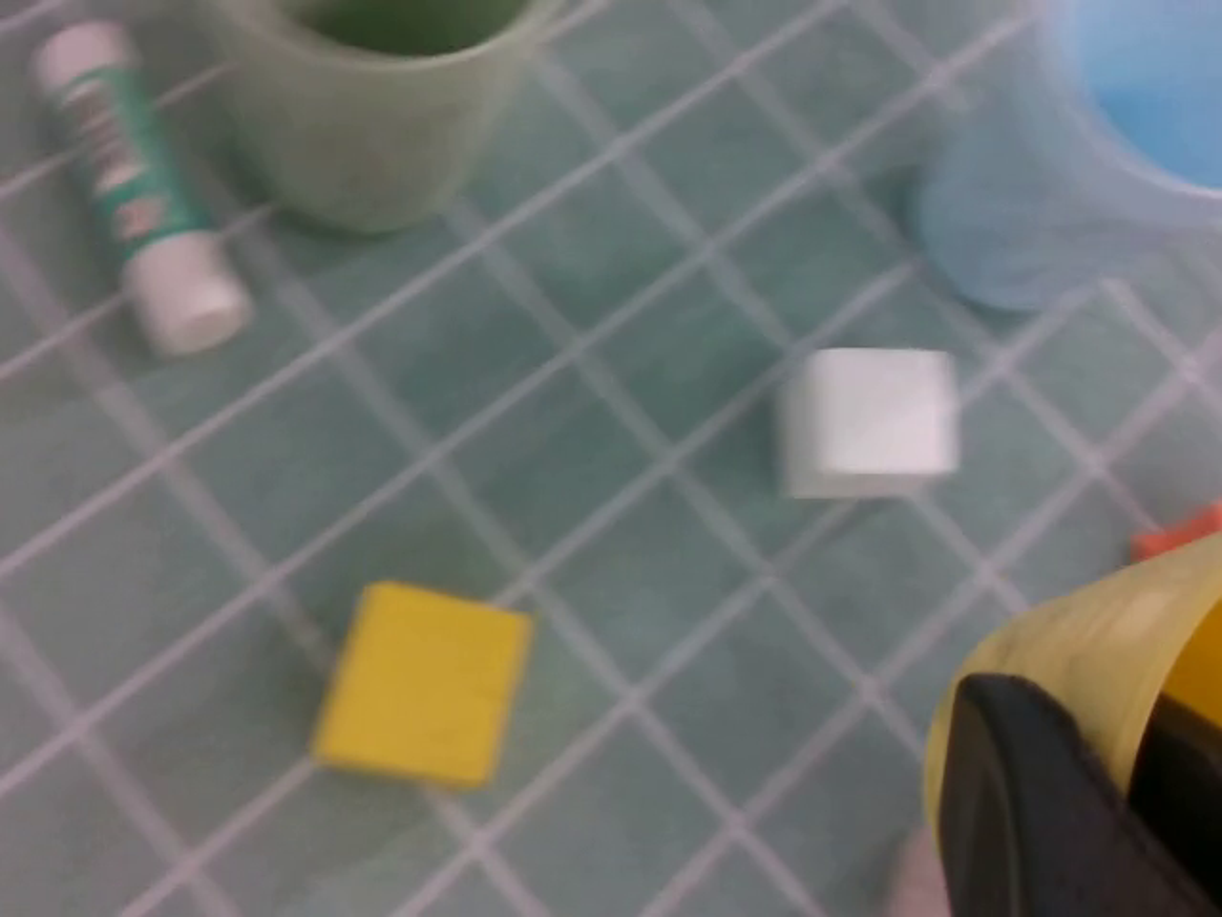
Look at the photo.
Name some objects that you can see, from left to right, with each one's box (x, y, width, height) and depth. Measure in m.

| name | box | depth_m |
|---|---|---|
| green and white tube | [34, 23, 218, 332] | 0.275 |
| green cup | [199, 0, 360, 233] | 0.245 |
| yellow block | [313, 583, 218, 204] | 0.240 |
| white cube | [779, 348, 181, 151] | 0.293 |
| blue plastic cup | [915, 0, 307, 309] | 0.261 |
| red block | [1130, 502, 92, 60] | 0.332 |

